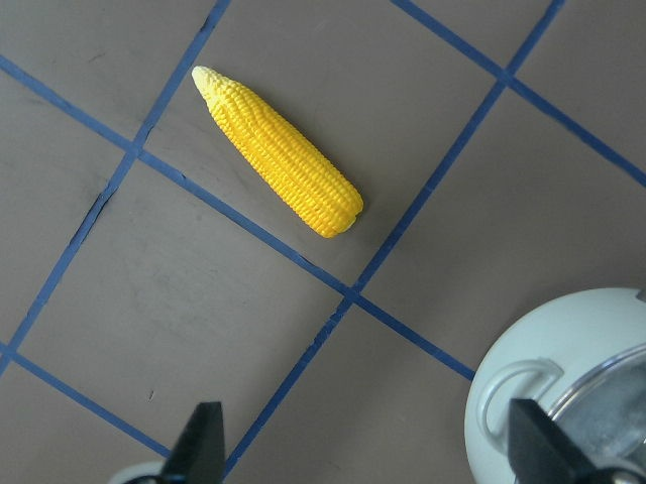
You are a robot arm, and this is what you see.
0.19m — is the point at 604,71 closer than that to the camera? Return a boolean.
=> false
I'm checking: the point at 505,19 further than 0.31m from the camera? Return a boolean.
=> true
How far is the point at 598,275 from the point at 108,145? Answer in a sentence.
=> The distance of the point at 598,275 from the point at 108,145 is about 0.463m.
